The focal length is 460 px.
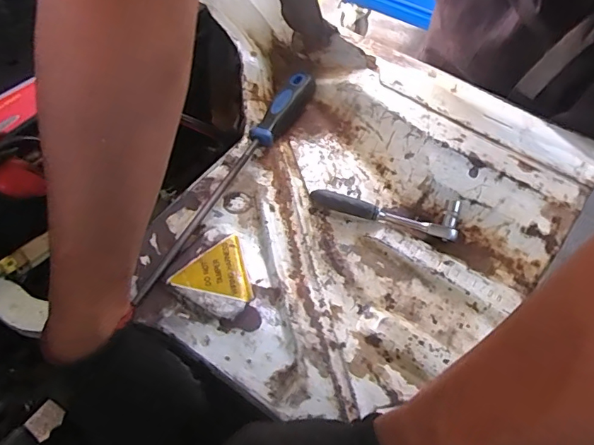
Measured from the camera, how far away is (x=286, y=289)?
0.365 metres

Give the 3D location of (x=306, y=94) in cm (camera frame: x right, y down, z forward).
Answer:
(1.0, -13.5, 48.3)

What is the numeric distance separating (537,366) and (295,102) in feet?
1.151

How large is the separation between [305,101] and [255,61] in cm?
7.4

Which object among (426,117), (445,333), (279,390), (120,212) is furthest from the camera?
(426,117)

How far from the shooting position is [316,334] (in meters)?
0.341

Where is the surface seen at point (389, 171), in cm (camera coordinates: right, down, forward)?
(8.9, -4.9, 44.7)

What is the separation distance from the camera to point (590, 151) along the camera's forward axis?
18.23 inches

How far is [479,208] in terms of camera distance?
16.27 inches

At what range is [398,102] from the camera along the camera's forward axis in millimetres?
464

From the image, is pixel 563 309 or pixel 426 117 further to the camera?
pixel 426 117

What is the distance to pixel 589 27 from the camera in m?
0.386

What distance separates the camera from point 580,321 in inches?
6.76

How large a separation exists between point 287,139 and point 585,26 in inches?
10.78

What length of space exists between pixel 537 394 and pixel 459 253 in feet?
0.776

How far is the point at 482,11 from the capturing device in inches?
18.96

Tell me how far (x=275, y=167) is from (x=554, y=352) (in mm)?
307

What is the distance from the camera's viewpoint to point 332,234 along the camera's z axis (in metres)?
0.411

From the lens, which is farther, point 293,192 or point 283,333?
point 293,192

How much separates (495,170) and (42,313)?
1.279ft

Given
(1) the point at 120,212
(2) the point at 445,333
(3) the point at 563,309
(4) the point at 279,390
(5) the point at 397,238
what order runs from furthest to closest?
(5) the point at 397,238, (2) the point at 445,333, (4) the point at 279,390, (1) the point at 120,212, (3) the point at 563,309

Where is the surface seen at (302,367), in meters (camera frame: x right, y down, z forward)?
(0.003, 0.101, 0.322)

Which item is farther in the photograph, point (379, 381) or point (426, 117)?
point (426, 117)
